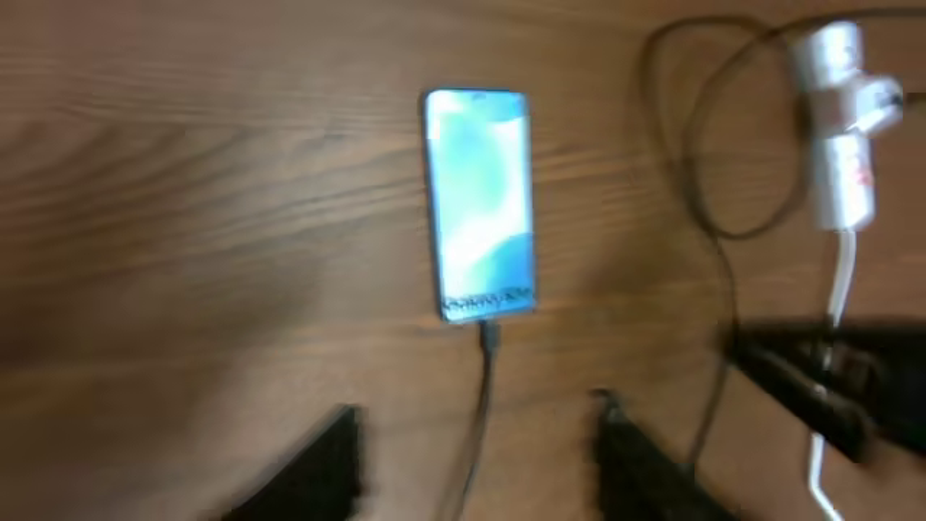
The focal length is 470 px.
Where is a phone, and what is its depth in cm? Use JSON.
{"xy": [478, 122], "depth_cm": 31.3}
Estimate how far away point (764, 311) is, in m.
0.48
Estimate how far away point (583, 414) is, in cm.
39.0
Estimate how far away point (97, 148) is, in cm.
23.4
